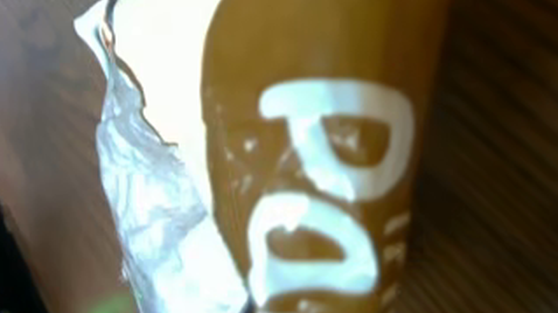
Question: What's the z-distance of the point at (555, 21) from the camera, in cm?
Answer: 8.9 centimetres.

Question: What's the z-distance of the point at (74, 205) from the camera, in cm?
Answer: 30.4 centimetres.

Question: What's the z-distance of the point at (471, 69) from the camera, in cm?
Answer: 10.4 centimetres.

